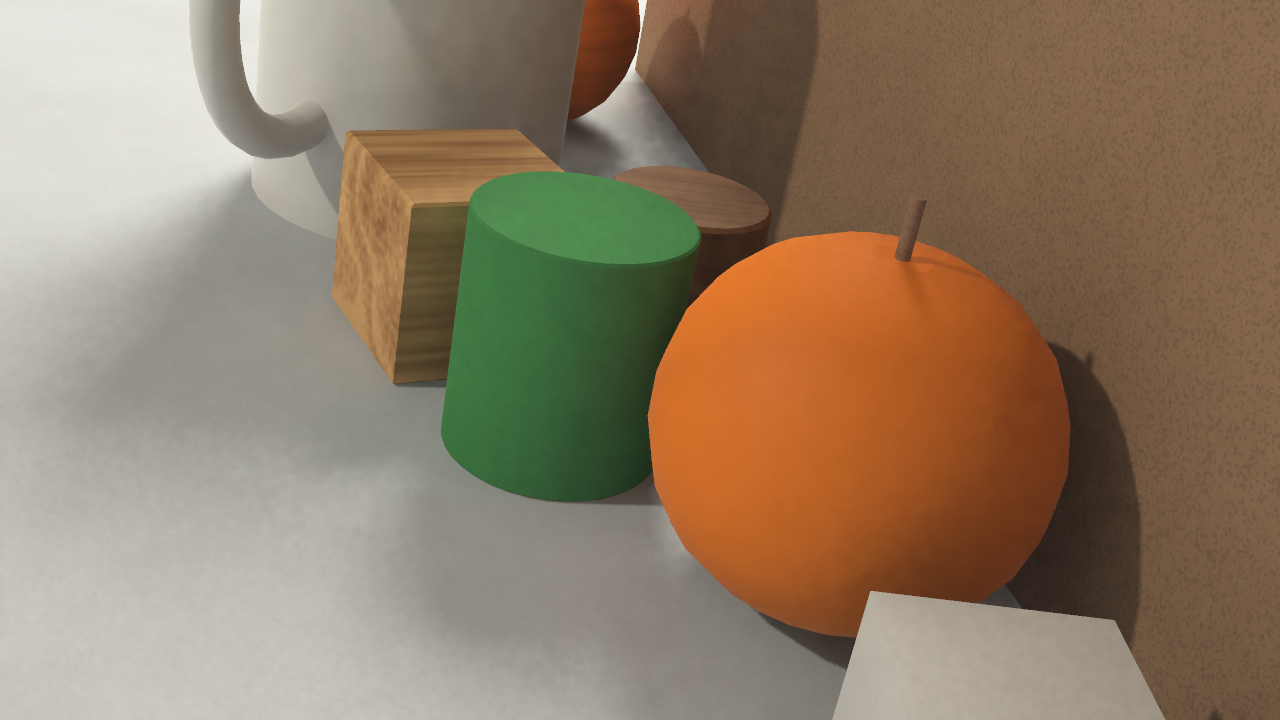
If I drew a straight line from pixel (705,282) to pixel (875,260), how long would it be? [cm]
8.6
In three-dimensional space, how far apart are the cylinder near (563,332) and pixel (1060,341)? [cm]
8.5
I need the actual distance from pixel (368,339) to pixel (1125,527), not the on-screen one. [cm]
15.2
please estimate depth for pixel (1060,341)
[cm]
25.3
